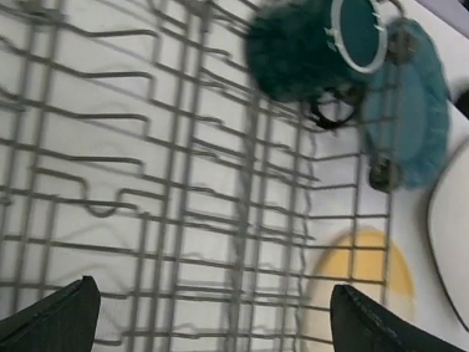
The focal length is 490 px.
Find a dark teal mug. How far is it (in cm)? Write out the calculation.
Pixel: (315, 41)
Edges: (247, 65), (381, 20)
Size in the image = sqrt((381 - 247)**2 + (65 - 20)**2) = 141 px
True size ~ 11.6 cm
Depth = focal length * true size / size in the image = 490 * 11.6 / 141 = 40.3 cm
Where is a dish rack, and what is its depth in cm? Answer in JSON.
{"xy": [55, 120], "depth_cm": 32.1}
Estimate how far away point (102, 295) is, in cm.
34.3
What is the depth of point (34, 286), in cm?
31.2
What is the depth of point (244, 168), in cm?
43.0
